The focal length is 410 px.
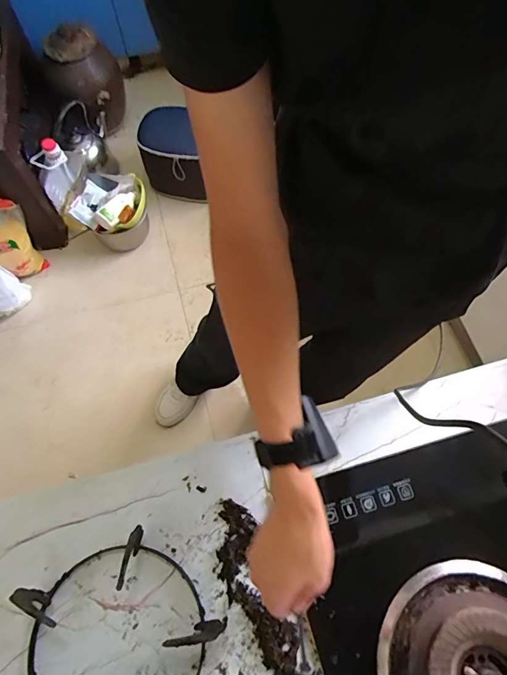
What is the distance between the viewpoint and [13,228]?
4.160 feet

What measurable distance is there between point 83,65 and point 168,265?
0.70 m

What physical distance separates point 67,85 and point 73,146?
0.660ft

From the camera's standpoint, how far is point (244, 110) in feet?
0.85

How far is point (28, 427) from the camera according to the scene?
3.920 feet

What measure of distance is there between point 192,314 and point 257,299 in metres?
1.12

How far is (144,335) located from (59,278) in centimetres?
37.6

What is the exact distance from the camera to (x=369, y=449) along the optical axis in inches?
20.36

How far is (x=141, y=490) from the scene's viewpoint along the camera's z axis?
1.638ft

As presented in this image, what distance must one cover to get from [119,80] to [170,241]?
0.66 meters

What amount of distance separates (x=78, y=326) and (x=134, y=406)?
13.77 inches

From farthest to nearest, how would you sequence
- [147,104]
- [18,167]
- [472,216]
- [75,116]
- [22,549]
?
[147,104] > [75,116] > [18,167] > [22,549] > [472,216]

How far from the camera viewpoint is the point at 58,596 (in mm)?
449

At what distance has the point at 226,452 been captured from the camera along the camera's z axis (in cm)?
51.6

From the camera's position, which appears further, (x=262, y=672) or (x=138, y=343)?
(x=138, y=343)

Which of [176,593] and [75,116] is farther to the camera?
[75,116]

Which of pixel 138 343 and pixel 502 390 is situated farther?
pixel 138 343

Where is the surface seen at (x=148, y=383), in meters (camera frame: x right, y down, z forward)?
(-0.344, 0.152, 1.330)

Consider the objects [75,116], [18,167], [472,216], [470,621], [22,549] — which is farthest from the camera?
[75,116]

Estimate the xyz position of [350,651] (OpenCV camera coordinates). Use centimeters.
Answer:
(19.0, 61.3, 78.9)

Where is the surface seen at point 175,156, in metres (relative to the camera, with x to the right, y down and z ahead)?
(-0.258, -0.600, 1.348)

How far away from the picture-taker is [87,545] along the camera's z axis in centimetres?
46.9

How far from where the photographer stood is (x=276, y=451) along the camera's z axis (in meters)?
0.34
